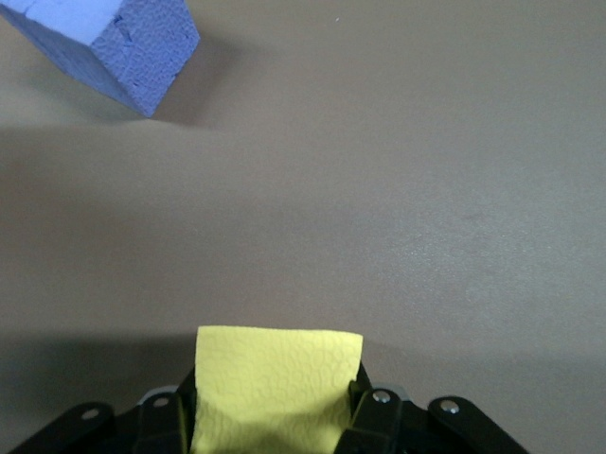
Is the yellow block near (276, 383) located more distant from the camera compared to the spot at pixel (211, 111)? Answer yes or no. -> no
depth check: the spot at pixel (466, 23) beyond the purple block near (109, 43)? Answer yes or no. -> yes
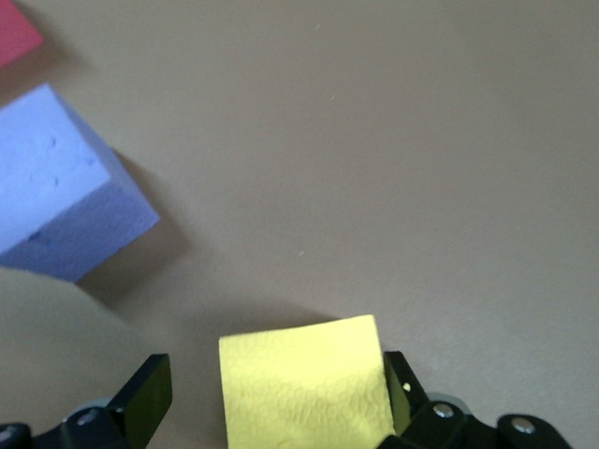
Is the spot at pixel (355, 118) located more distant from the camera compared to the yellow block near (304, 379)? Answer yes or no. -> yes
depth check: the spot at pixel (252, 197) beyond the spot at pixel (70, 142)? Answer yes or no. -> yes
